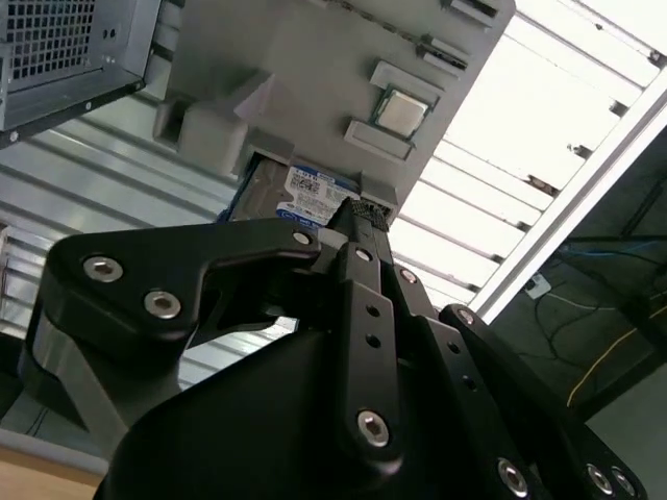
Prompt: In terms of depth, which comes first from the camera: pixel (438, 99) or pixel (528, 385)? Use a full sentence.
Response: Looking at pixel (438, 99) and pixel (528, 385), the camera sits closer to pixel (528, 385).

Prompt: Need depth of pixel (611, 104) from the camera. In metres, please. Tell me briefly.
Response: Along the camera's viewing axis, pixel (611, 104) is 0.328 m out.

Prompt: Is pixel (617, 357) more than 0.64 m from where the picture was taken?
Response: yes

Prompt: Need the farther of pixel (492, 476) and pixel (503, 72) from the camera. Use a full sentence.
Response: In terms of distance to the camera, between pixel (492, 476) and pixel (503, 72) the larger belongs to pixel (503, 72).

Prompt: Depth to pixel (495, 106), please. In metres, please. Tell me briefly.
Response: Pixel (495, 106) has a depth from the camera of 0.330 m.

